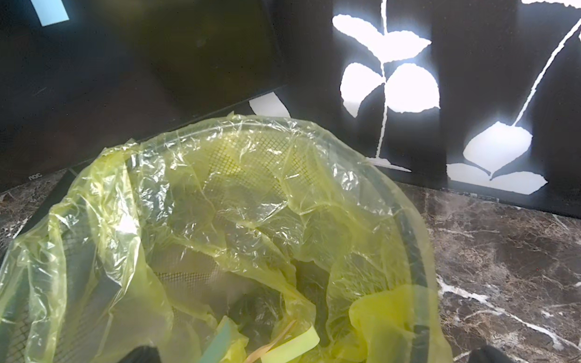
Query: When you look at this photo, can you tell me which of the two, the spot at pixel x=49, y=311 or the spot at pixel x=108, y=223, is positioned farther away from the camera that took it?
Result: spot at pixel x=108, y=223
Query: Seen from the camera, which is farther off, the spot at pixel x=530, y=171 or the spot at pixel x=163, y=282?
Result: spot at pixel x=530, y=171
Query: Looking at this photo, is the spot at pixel x=562, y=134 farther from the camera than the spot at pixel x=512, y=29? Write 1 for yes and 0 for no.
Result: 1
Query: how far away is the spot at pixel x=108, y=223 from the spot at pixel x=49, y=311
(in inches) Number only.
Result: 2.3
Query: What is the true 3D distance from the spot at pixel x=163, y=282 to the spot at pixel x=562, y=134, in inches? Number only.
Result: 19.4
Query: Distance from the spot at pixel x=497, y=18 to the spot at pixel x=530, y=171, in inches? Number only.
Result: 9.4
Query: How far does the spot at pixel x=497, y=18 lie from the point of view of this shot, in inches? Number only.
Result: 12.5
